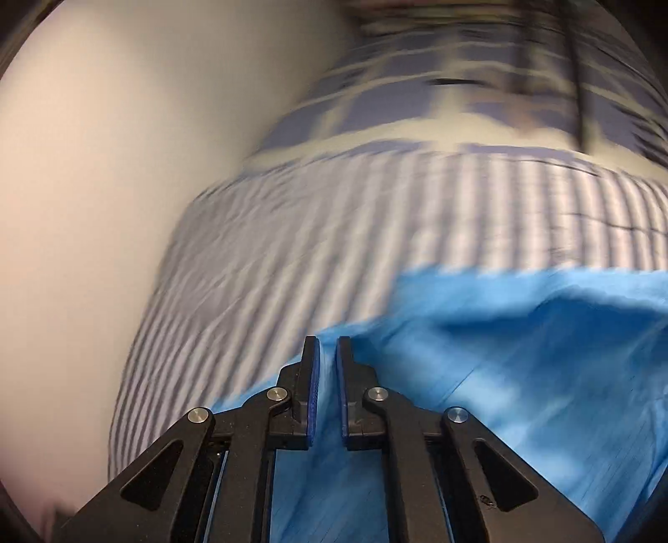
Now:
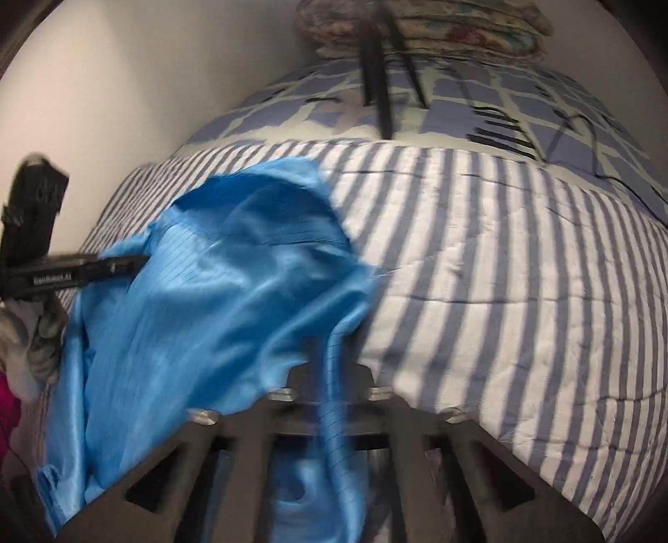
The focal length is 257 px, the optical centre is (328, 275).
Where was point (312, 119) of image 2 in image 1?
[475, 111]
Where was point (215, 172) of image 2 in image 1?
[380, 202]
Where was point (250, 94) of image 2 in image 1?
[314, 82]
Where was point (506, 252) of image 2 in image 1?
out of view
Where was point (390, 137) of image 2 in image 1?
[587, 150]
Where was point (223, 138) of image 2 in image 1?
[328, 139]
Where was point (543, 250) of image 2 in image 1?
out of view
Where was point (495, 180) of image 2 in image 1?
out of view
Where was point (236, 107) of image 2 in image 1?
[306, 98]
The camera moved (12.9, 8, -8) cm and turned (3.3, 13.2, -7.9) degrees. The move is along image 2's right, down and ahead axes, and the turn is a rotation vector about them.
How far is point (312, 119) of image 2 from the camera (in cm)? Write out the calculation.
Match in image 1: (475, 111)
Lens distortion: too large to triangulate
Depth ≈ 28.9 cm
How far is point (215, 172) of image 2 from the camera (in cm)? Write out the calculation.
Match in image 1: (380, 202)
Lens distortion: too large to triangulate
Depth ≈ 25.4 cm
